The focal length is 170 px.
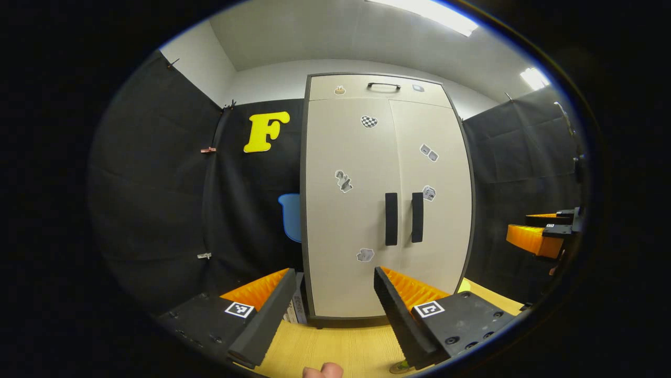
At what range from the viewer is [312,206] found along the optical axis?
0.405 meters

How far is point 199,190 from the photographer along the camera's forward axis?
69.0cm

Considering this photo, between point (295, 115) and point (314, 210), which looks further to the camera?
point (295, 115)

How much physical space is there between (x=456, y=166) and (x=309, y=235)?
1.534 ft

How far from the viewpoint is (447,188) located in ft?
1.283

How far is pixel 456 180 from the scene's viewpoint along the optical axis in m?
0.388

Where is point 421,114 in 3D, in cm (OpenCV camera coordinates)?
(27.0, -27.4, 41.9)

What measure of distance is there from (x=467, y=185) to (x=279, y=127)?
3.349 ft

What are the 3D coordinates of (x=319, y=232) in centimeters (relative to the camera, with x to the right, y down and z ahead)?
(-3.8, 11.2, 39.7)

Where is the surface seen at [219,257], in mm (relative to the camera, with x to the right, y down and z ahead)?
(-636, 411, 699)

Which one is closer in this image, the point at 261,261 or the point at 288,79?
the point at 261,261

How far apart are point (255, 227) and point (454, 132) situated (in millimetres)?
1006

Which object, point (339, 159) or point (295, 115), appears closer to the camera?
point (339, 159)

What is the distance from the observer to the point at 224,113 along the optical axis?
2.842 feet

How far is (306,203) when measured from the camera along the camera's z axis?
0.408m

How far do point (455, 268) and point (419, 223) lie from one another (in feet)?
0.846

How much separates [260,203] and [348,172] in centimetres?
63.5

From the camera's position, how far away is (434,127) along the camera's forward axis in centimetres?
41.0

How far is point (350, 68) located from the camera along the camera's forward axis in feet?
3.495

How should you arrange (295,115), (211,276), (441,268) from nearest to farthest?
(441,268), (211,276), (295,115)

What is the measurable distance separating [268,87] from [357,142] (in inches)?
43.73

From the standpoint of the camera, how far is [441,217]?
0.385 meters

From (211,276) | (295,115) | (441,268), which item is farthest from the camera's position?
(295,115)
